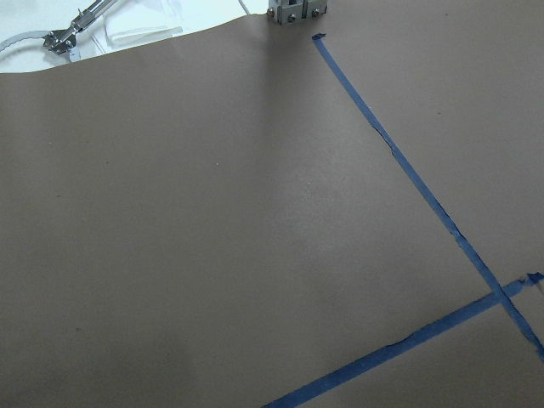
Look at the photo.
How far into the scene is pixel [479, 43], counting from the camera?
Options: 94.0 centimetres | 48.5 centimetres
48.5 centimetres
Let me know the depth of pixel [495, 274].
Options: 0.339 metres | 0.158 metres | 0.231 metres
0.339 metres
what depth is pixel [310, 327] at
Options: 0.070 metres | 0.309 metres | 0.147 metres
0.309 metres
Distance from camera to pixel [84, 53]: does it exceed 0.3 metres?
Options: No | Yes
Yes
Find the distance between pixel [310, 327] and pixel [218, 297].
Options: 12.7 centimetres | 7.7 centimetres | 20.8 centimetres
7.7 centimetres
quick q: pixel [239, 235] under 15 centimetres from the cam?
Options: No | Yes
No
